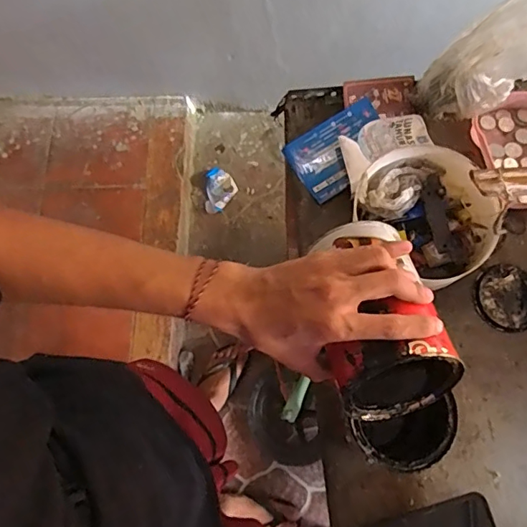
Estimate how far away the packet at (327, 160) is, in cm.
68.6
